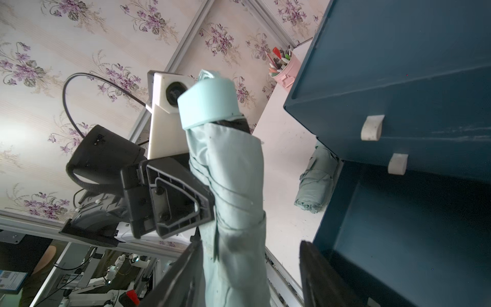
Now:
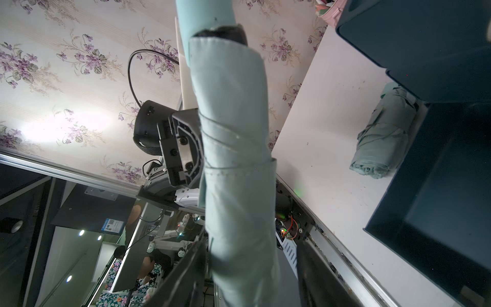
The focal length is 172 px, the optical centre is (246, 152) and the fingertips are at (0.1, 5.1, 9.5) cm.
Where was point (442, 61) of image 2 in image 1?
[347, 139]
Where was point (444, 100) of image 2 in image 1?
[352, 159]
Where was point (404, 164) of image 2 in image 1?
[331, 202]
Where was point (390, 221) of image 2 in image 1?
[324, 250]
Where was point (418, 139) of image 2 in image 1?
[339, 183]
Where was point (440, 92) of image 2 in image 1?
[349, 156]
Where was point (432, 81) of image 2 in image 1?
[344, 148]
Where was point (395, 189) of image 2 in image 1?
[326, 224]
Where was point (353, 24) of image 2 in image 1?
[295, 108]
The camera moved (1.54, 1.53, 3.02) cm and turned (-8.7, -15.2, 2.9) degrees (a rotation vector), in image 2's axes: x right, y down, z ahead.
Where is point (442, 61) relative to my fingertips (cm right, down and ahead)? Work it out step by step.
Match in image 1: (347, 139)
Lens distortion: small, but non-square pixels can throw off triangulation
Depth by eye: about 14.2 cm
Right of the camera: about 16.2 cm
Down from the camera: about -7.1 cm
From the fingertips = (right, down, depth) - fingertips = (16.2, -7.1, 14.2) - (0.1, 5.1, 9.5) = (16.1, -12.2, 4.7) cm
Between the fingers? no
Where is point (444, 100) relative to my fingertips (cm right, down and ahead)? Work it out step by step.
Match in image 1: (352, 159)
Lens distortion: small, but non-square pixels can throw off triangulation
Depth by eye: about 18.5 cm
Right of the camera: about 21.3 cm
Down from the camera: about -5.3 cm
From the fingertips = (right, down, depth) - fingertips = (21.3, -5.3, 18.5) - (0.1, 5.1, 9.5) = (21.2, -10.4, 9.0) cm
Between the fingers? no
